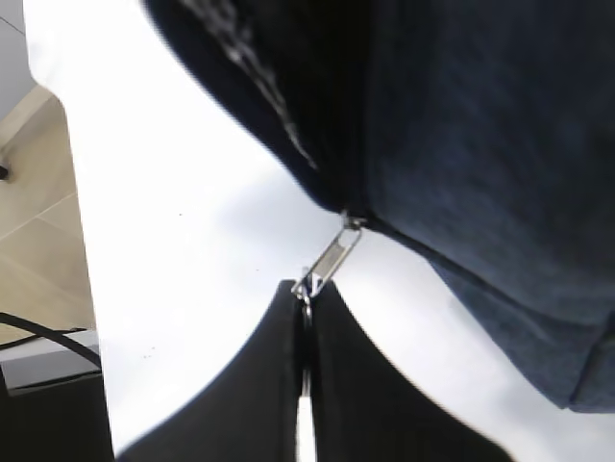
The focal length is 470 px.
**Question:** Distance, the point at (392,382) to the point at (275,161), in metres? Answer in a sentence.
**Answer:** The distance separating the point at (392,382) and the point at (275,161) is roughly 0.164 m.

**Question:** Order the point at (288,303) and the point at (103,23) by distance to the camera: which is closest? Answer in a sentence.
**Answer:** Depth-wise, of the point at (288,303) and the point at (103,23), the nearer is the point at (288,303).

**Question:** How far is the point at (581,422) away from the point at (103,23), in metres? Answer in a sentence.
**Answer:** Taking depth into account, the point at (581,422) and the point at (103,23) are 0.358 m apart.

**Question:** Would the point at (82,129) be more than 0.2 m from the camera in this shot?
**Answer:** yep

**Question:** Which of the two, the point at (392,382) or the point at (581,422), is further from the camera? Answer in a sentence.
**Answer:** Of the point at (392,382) and the point at (581,422), the camera is farther from the point at (581,422).

